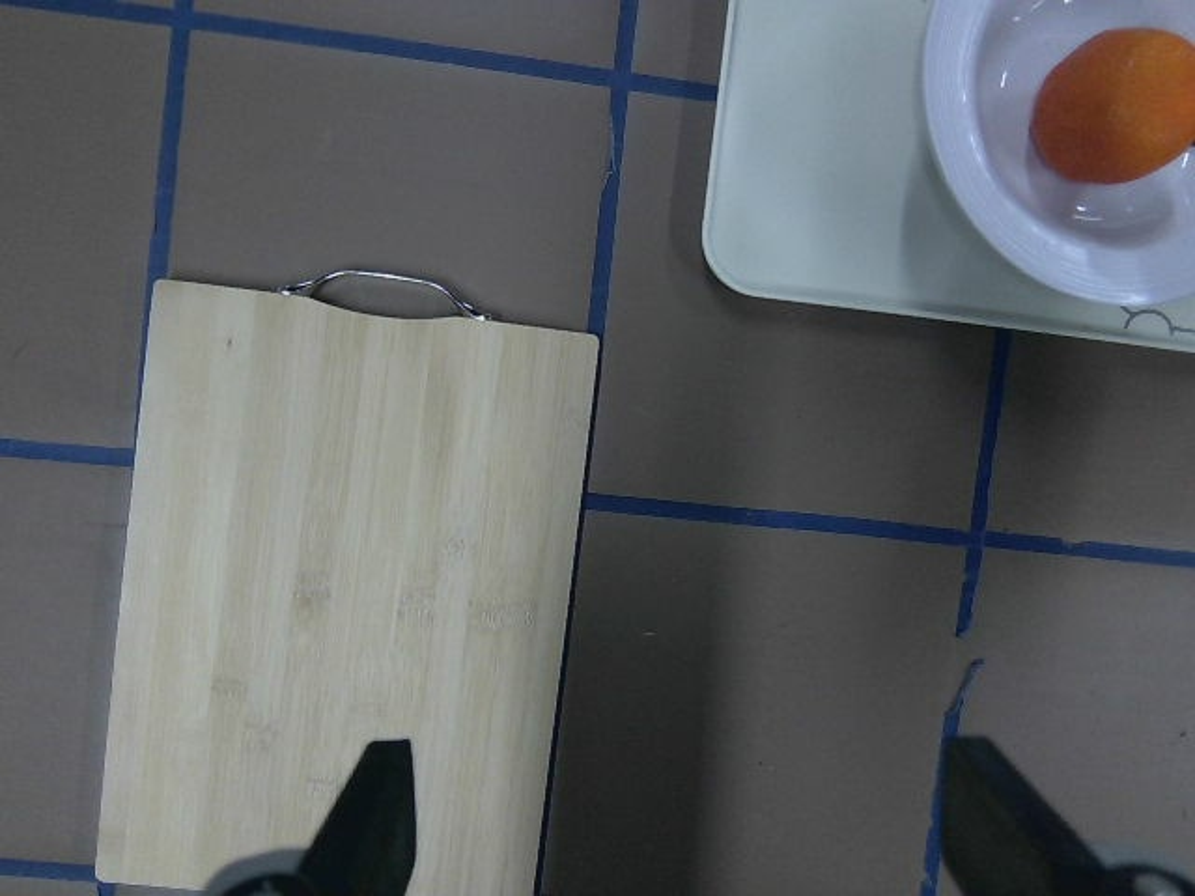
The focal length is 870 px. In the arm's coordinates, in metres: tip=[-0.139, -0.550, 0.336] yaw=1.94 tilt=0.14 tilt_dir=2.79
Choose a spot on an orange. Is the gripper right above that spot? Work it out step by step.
Orange: pixel (1113, 112)
Where the gripper would land: (576, 548)
Gap right in the picture ≈ 0.273 m
Gap up in the picture ≈ 0.219 m
Picture right, in the arm's axes = (cos(yaw), sin(yaw)) = (cos(1.94), sin(1.94)) = (-0.361, 0.933)
Picture up, in the arm's axes = (-sin(yaw), cos(yaw)) = (-0.933, -0.361)
Move = gap right * picture right + gap up * picture up = 0.273 * (-0.361, 0.933) + 0.219 * (-0.933, -0.361) = (-0.303, 0.176) m
New position = tip + move = (-0.139, -0.550) + (-0.303, 0.176) = (-0.442, -0.374) m
Distance to move = sqrt((-0.303)^2 + 0.176^2) = 0.350 m
Lined up (within 0.02 m)? 0.350 >= 0.02, so no
